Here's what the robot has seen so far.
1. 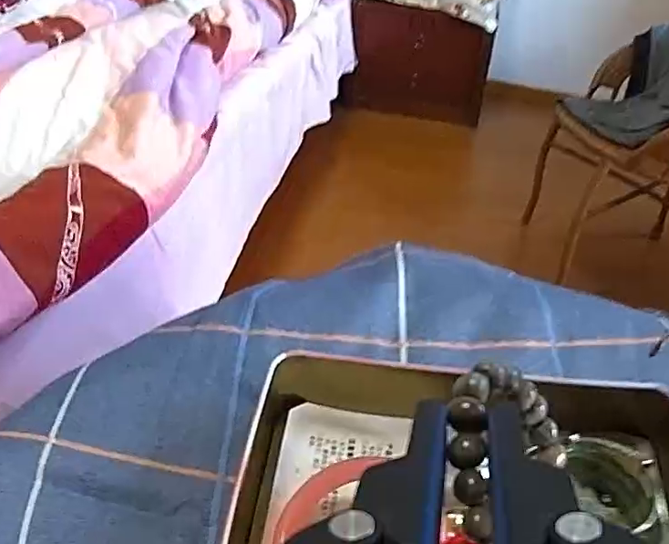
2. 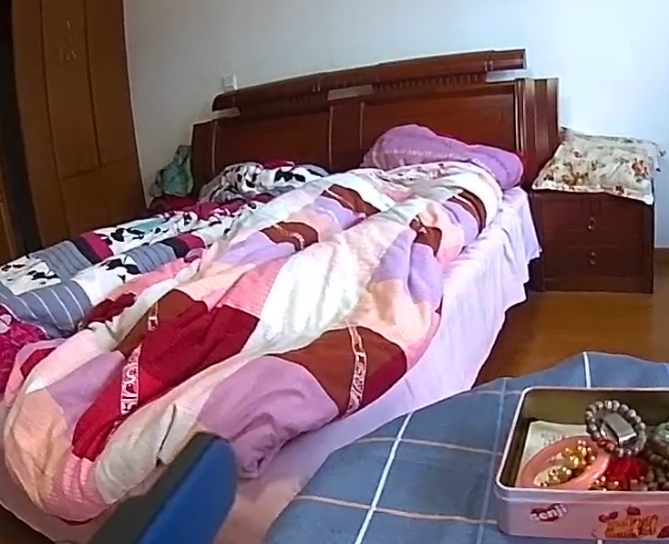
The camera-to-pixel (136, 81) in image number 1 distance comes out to 73.3 cm.
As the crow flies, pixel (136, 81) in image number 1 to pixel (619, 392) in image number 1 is 72.9 cm.
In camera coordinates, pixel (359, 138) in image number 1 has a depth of 190.2 cm.
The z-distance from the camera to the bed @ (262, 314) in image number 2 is 104.3 cm.
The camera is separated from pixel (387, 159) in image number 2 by 231.8 cm.
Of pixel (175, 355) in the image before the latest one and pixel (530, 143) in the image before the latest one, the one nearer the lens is pixel (175, 355) in the image before the latest one.
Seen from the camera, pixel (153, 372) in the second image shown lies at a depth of 93.2 cm.
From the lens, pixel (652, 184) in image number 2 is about 194.9 cm away.
